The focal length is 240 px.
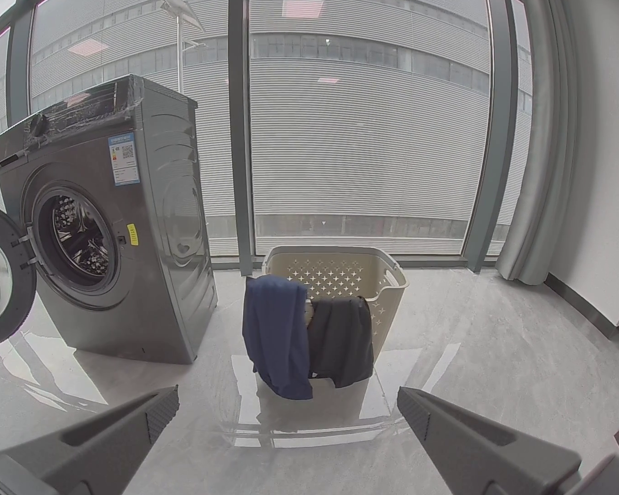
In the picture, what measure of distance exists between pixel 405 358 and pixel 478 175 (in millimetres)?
1308

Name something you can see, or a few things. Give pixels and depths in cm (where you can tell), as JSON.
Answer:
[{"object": "laundry basket", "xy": [341, 278], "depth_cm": 81.8}, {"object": "long curtain", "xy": [536, 150]}]

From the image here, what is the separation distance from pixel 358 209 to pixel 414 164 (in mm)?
424

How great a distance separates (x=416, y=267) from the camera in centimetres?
148.5

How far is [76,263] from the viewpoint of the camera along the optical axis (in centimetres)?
56.7

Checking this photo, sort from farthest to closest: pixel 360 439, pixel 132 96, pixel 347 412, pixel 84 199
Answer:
pixel 347 412 > pixel 360 439 > pixel 84 199 > pixel 132 96

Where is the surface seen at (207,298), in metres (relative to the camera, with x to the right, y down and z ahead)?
(-0.404, 0.201, 0.872)

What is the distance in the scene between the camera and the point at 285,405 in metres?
0.591

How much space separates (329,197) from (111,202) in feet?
3.509

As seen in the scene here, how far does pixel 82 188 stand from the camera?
417mm

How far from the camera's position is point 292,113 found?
1125mm

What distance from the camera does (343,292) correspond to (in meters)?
0.837

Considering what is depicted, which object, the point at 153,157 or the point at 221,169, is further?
the point at 221,169

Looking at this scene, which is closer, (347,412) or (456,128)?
(347,412)

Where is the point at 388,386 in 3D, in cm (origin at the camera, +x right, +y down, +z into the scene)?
(26.5, 43.9, 66.8)

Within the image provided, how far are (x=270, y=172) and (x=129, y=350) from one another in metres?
1.051

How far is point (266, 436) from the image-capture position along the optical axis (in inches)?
19.47

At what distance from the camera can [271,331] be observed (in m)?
0.522
